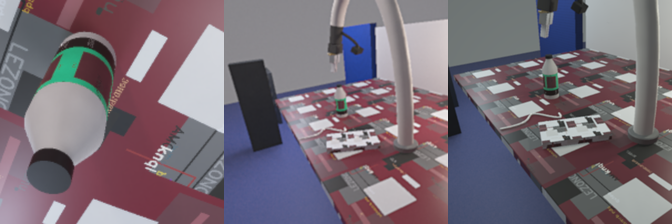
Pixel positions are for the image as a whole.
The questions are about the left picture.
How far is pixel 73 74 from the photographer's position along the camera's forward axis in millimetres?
288

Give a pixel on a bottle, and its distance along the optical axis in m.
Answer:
(69, 110), 0.257 m

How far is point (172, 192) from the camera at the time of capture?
0.48m

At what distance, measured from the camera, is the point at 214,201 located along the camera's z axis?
487 mm

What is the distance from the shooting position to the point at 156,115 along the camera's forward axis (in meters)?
0.42

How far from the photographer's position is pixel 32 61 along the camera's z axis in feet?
1.28
